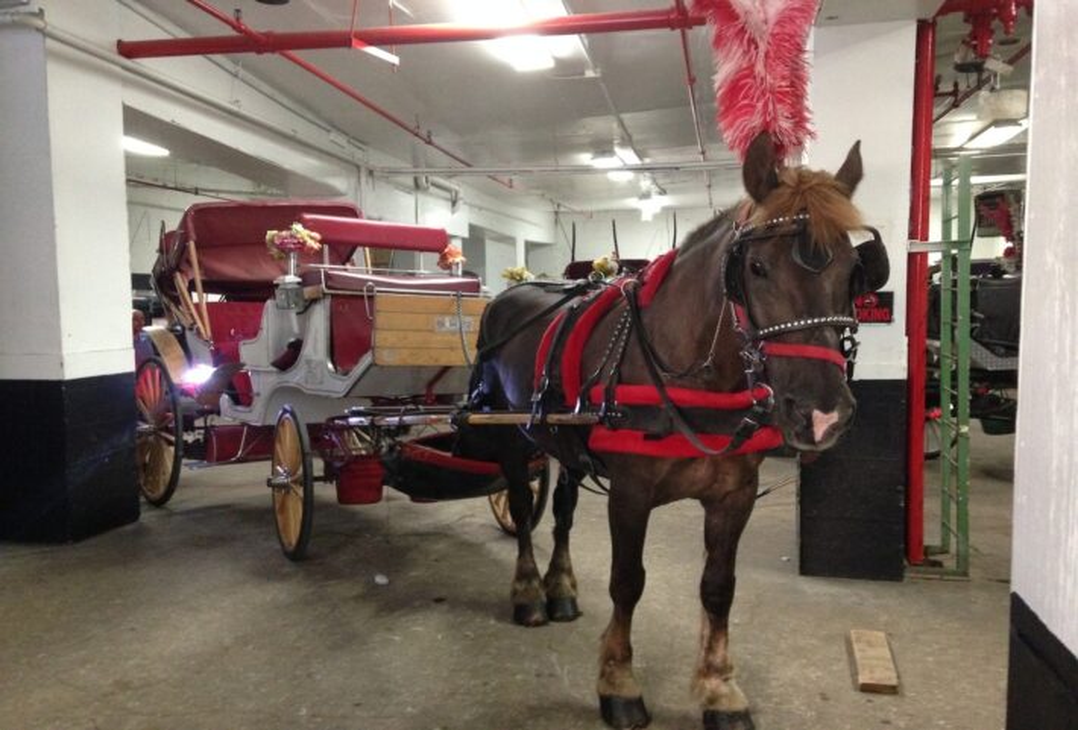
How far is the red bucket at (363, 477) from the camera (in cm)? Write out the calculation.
Edge pixels: (360, 455), (360, 505)
Physical span ≈ 29.6 cm
Span in pixels = 505 - 455 = 50 px
Focal length ≈ 710 px
Distance from the camera = focal length · physical span / span in pixels = 710 · 29.6 / 50 = 420.3 cm
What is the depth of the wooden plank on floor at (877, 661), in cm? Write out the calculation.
Edge pixels: (869, 629), (879, 694)
Physical span ≈ 25.2 cm
Span in pixels = √((879 - 869)² + (694 - 629)²) = 66 px
Distance from the camera = focal length · physical span / span in pixels = 710 · 25.2 / 66 = 271.1 cm
